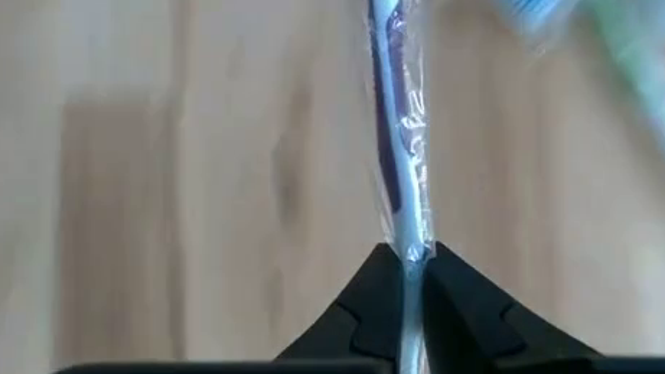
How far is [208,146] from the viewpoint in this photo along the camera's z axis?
0.566 ft

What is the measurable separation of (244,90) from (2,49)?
0.085m

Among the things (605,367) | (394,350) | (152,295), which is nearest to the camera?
(605,367)

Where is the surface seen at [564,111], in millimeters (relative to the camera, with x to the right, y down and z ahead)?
(94, -30, 181)

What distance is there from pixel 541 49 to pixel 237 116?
12.3 cm

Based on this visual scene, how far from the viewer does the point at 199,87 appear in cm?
17.4

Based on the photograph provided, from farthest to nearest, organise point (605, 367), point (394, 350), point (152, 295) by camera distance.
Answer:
point (152, 295) → point (394, 350) → point (605, 367)

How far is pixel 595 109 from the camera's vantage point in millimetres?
181

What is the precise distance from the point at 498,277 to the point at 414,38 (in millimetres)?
98

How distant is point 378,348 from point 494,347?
0.049 feet

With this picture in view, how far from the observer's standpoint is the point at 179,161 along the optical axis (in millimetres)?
172

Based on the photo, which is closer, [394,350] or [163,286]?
[394,350]

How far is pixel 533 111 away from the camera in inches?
7.09

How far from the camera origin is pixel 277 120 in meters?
0.175

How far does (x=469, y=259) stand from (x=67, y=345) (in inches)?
5.64

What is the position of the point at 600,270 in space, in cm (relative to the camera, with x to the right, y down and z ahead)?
(10.6, 3.3, 17.6)

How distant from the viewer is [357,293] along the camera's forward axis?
0.253 ft

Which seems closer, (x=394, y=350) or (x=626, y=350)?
(x=394, y=350)

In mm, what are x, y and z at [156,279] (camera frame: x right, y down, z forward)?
(-60, 32, 168)

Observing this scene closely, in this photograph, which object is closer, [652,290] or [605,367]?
[605,367]

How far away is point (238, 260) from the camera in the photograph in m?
0.170

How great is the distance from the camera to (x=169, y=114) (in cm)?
17.3

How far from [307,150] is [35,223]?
0.315 ft
